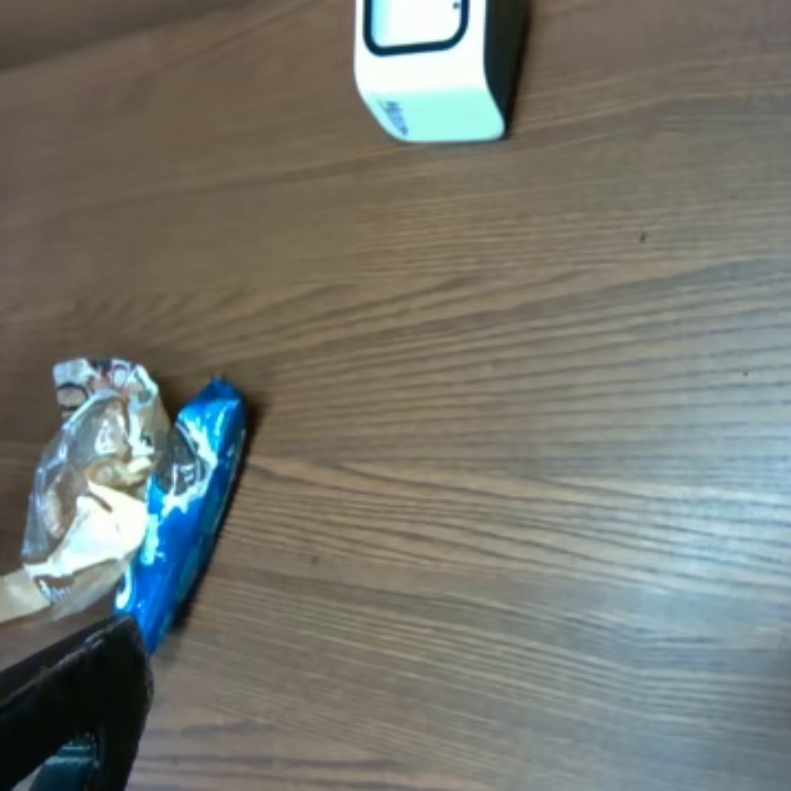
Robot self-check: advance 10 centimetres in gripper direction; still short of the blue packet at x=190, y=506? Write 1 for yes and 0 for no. 1
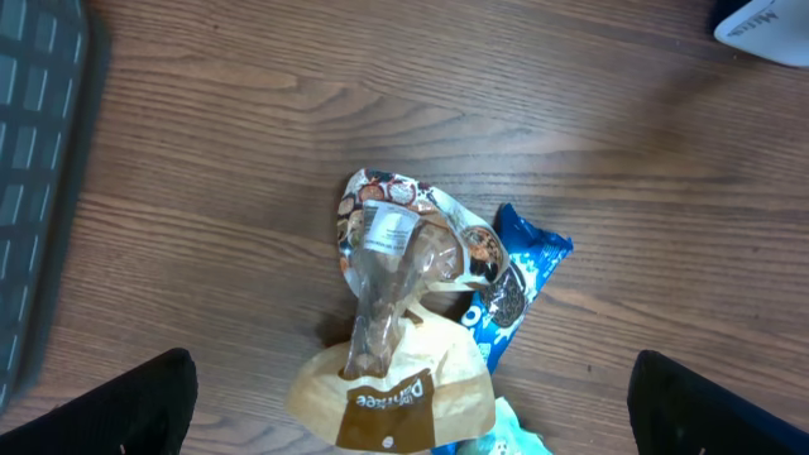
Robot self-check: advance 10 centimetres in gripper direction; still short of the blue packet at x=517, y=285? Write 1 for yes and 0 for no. 1
